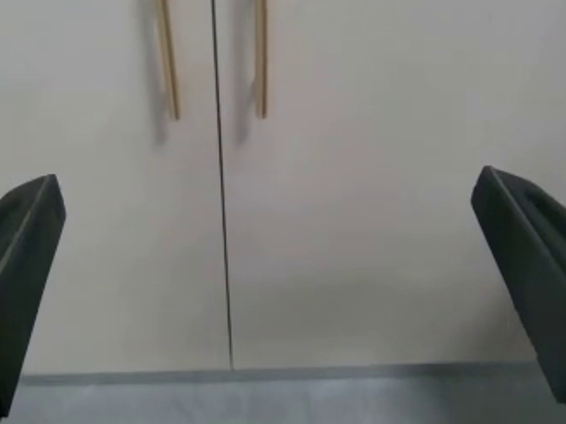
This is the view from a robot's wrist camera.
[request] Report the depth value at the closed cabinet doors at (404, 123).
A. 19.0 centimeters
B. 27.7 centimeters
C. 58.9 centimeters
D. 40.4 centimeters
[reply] C
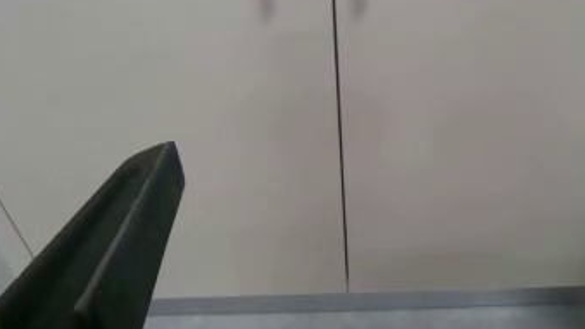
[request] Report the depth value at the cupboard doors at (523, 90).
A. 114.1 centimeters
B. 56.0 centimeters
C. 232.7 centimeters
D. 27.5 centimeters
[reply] B
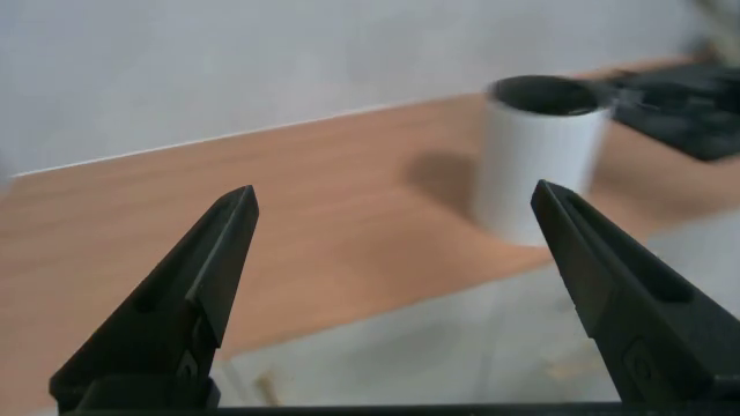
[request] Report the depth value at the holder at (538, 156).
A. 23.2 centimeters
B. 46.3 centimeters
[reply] B
